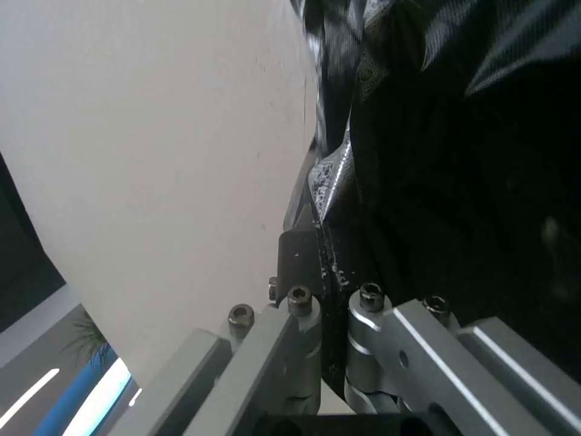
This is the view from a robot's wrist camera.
Range to pixel (347, 148)? Approximately 13.5 cm.
Is pixel (323, 215) less than 10 cm from the camera? (yes/no) No.
Estimate the camera's range to pixel (298, 304). 9.3 cm or so.
Distance of pixel (347, 148) relative to pixel (323, 215)? 2.5 cm or so.
What's the camera's distance to pixel (320, 212)? About 13.8 cm from the camera.
If I'm looking through this camera, how far away is pixel (492, 152)? Somewhere near 13.7 cm.
